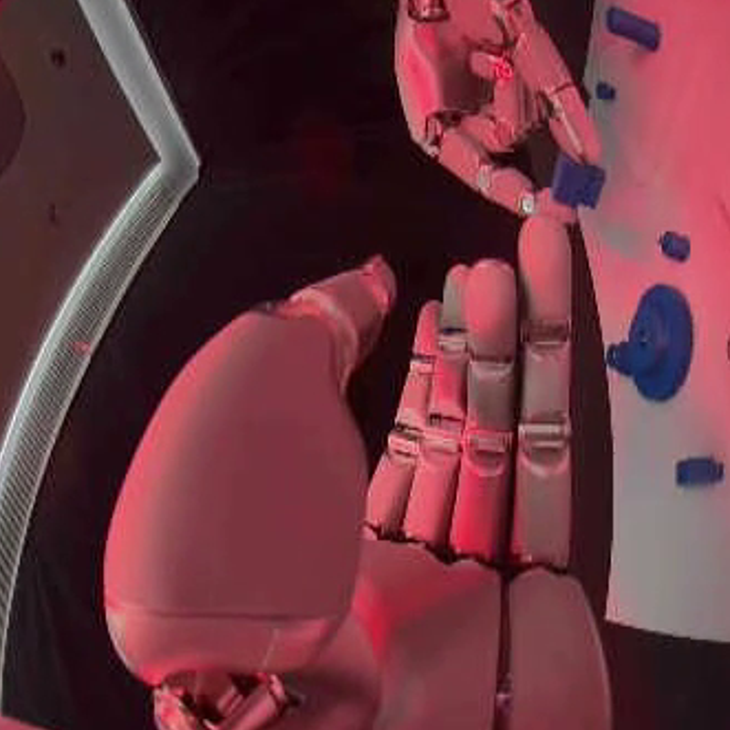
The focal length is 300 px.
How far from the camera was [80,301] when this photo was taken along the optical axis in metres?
0.84

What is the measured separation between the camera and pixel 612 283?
0.736 ft

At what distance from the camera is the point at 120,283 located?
1032 mm

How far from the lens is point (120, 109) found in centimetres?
93.6

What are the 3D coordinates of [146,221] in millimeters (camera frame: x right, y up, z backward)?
(-1083, 581, -1195)

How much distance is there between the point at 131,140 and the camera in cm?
105.9

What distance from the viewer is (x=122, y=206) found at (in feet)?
3.56

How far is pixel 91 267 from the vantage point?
0.90 meters

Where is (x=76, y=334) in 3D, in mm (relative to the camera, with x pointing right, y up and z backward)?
(-1094, 95, -813)

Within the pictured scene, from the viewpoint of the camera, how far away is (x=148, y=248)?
47.24 inches

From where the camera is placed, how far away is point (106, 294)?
0.96 meters
